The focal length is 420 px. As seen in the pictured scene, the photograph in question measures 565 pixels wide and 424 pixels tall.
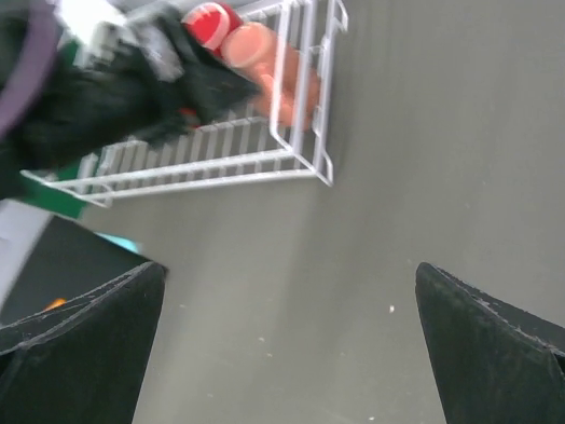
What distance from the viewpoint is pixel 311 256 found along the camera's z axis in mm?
486

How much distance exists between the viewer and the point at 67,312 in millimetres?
99

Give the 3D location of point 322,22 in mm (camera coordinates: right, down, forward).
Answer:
(56, -261, 578)

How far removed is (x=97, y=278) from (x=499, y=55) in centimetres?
61.4

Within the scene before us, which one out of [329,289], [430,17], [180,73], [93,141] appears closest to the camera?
[93,141]

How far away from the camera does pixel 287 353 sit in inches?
18.28

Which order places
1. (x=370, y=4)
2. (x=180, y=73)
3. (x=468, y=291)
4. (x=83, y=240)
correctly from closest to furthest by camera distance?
(x=468, y=291) → (x=180, y=73) → (x=370, y=4) → (x=83, y=240)

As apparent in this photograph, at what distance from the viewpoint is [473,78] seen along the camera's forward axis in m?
0.45

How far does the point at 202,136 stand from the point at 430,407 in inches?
17.96

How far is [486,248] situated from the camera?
1.300ft

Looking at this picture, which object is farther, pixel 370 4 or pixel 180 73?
pixel 370 4

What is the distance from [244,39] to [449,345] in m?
0.39

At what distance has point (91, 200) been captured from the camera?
2.215 ft

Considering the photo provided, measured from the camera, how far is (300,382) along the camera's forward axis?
44.7 cm

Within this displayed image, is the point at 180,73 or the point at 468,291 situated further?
the point at 180,73

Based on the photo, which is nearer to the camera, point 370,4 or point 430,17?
point 430,17

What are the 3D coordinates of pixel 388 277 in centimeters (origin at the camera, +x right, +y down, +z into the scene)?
(11.1, 6.8, 43.4)

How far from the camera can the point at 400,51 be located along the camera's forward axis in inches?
20.10

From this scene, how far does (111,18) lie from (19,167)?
0.442 ft

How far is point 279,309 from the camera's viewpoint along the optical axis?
0.48 meters

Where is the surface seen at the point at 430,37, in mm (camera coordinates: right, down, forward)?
(177, -208, 496)

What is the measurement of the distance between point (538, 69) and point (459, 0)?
0.14 metres

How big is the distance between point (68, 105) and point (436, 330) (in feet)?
0.96
